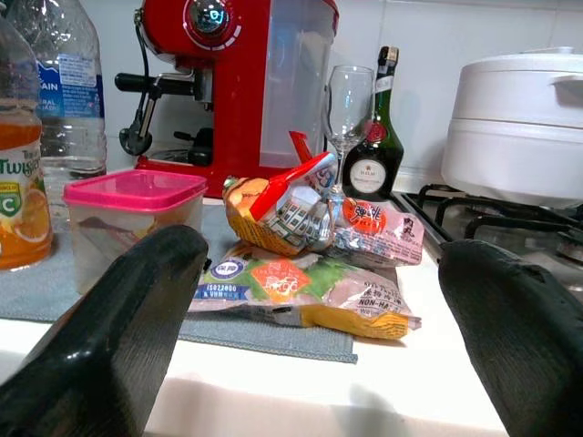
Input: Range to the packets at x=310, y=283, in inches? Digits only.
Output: 8.1
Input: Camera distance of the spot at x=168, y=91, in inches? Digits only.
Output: 21.3
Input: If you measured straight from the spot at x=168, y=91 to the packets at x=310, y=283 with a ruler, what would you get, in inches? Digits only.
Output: 17.4
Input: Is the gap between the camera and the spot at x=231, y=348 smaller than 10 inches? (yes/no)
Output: Yes.
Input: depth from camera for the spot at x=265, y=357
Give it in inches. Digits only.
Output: 7.1
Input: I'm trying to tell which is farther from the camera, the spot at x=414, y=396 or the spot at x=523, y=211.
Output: spot at x=523, y=211
